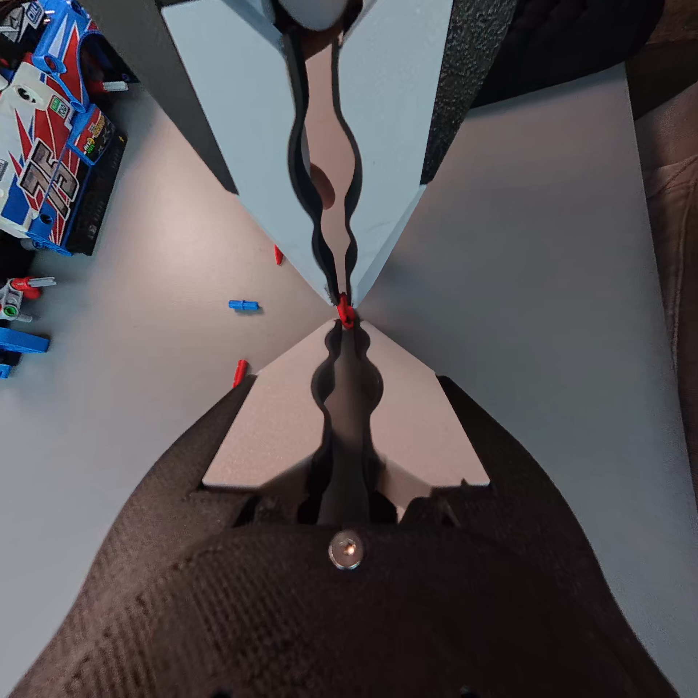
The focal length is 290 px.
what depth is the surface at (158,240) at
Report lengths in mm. 184mm
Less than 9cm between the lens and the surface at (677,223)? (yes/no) No
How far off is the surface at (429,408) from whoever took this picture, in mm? 84mm
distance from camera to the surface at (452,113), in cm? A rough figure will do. 8cm
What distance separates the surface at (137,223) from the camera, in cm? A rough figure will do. 19cm
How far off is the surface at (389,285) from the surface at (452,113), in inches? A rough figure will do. 3in
